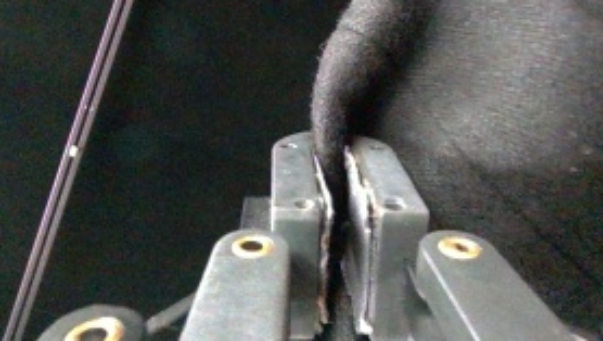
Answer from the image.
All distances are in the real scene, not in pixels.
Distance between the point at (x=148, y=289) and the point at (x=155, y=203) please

243 millimeters

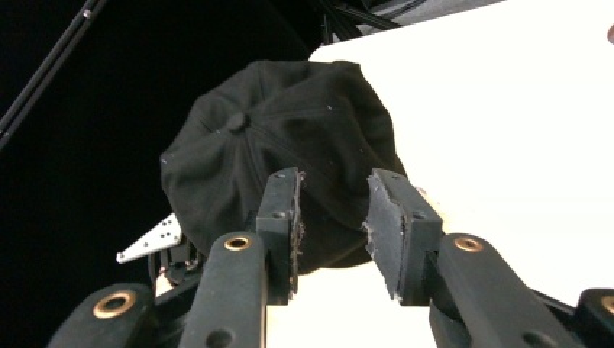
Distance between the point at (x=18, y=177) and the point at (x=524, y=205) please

1203 millimeters

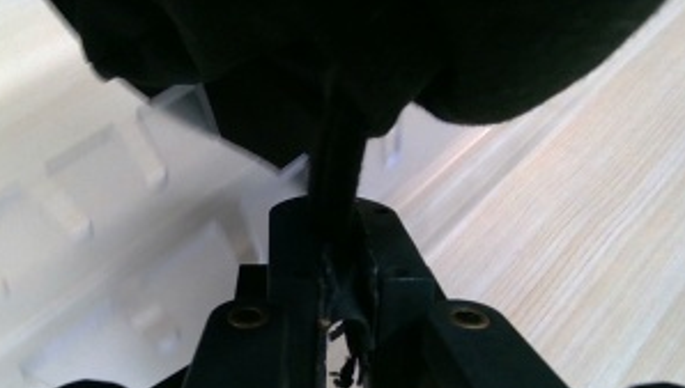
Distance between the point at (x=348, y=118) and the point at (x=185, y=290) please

165 millimeters

